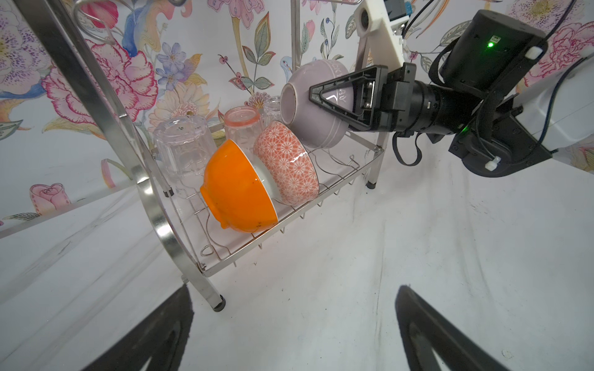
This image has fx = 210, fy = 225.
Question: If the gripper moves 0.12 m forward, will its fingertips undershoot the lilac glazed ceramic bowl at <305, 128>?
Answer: Yes

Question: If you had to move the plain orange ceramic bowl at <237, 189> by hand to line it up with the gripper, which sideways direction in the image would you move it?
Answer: right

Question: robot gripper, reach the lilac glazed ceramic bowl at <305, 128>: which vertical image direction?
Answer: up

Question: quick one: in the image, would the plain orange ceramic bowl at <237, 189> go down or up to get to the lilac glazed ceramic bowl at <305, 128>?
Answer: up

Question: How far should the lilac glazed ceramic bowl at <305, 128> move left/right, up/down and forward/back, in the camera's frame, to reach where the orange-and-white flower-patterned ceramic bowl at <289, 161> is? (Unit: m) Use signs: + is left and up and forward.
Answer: (+0.020, -0.042, -0.030)

